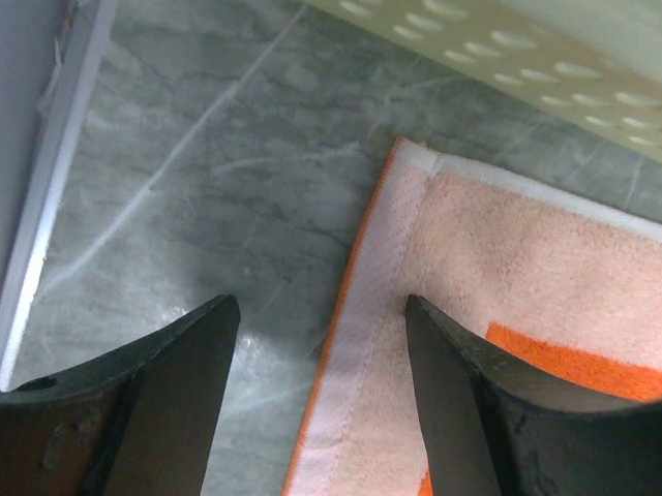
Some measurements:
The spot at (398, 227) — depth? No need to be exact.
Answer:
151 millimetres
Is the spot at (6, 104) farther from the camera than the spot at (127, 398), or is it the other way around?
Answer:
the spot at (6, 104)
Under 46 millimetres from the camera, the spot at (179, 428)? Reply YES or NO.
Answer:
NO
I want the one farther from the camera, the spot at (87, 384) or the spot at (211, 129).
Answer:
the spot at (211, 129)
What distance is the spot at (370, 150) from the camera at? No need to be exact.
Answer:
143 millimetres
